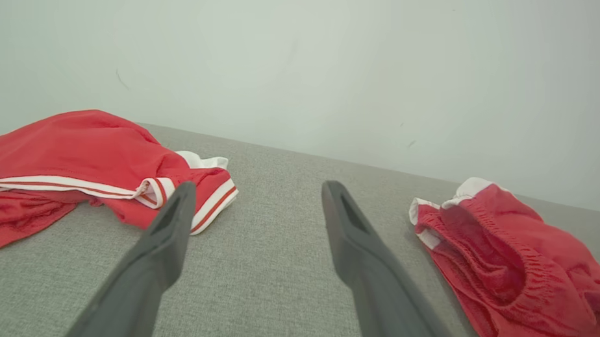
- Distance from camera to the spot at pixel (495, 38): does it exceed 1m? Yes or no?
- No.
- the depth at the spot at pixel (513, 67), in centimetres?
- 60.5cm.
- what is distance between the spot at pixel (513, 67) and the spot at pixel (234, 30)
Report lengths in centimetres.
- 50.2cm.
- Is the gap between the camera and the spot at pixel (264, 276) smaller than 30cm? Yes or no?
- Yes.
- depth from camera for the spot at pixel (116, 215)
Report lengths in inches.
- 9.4in.
